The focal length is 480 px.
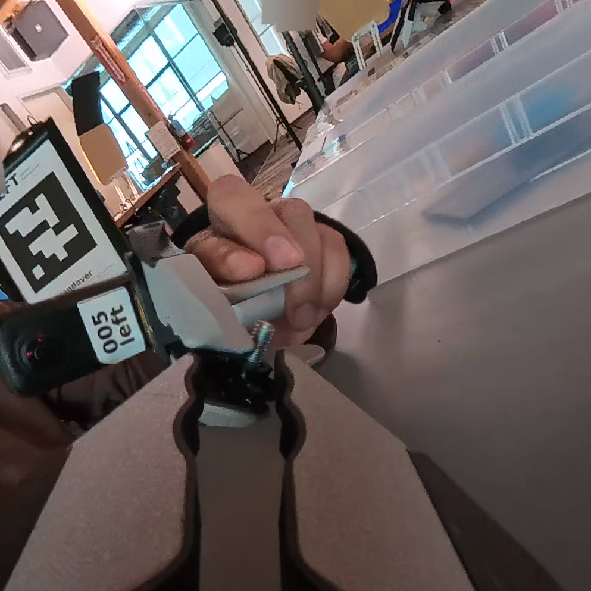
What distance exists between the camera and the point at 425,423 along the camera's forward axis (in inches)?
9.55

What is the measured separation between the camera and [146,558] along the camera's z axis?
0.06 m

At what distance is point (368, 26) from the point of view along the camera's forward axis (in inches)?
70.36

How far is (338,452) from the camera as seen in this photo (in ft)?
0.30

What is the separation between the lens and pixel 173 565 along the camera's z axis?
6.2cm

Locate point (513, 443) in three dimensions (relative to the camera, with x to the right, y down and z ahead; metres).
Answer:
(0.091, 0.065, 0.205)

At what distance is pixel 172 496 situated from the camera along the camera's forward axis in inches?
2.99

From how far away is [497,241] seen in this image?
356 mm

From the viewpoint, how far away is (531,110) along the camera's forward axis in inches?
12.51

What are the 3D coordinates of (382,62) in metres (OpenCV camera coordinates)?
(0.224, -0.612, 1.574)

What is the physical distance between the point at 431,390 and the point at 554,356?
58 millimetres

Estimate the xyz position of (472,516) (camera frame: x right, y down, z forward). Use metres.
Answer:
(0.029, 0.038, 0.078)

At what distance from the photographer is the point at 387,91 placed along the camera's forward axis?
1.694 ft
